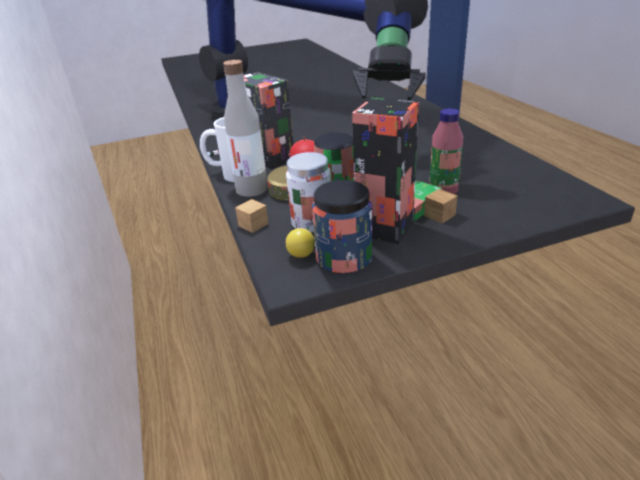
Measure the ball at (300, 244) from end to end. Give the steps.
Physical size ≈ 4.2 cm
Endpoints: (300, 228), (300, 257)
Size in the image = 257 - 228 = 29 px
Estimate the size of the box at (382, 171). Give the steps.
Physical size ≈ 20.4 cm
Endpoints: (379, 239), (386, 99)
Size in the image = √((386 - 379)² + (239 - 99)²) = 140 px
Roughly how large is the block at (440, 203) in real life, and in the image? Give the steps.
Physical size ≈ 5.1 cm
Endpoints: (439, 221), (441, 190)
Size in the image = √((441 - 439)² + (221 - 190)²) = 31 px
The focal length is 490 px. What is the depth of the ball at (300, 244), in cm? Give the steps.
Depth = focal length × physical size / size in the image = 490 × 4.2 / 29 = 71.0 cm
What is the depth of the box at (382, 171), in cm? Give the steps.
Depth = focal length × physical size / size in the image = 490 × 20.4 / 140 = 71.4 cm
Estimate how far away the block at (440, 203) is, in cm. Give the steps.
Depth = focal length × physical size / size in the image = 490 × 5.1 / 31 = 80.6 cm
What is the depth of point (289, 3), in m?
1.001
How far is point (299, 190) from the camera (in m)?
0.740
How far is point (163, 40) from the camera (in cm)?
361.0
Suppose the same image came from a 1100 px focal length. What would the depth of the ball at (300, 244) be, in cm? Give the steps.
Depth = focal length × physical size / size in the image = 1100 × 4.2 / 29 = 159.3 cm
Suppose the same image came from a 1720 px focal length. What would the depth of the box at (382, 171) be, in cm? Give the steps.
Depth = focal length × physical size / size in the image = 1720 × 20.4 / 140 = 250.6 cm
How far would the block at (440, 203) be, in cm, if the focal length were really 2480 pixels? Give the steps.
Depth = focal length × physical size / size in the image = 2480 × 5.1 / 31 = 408.0 cm
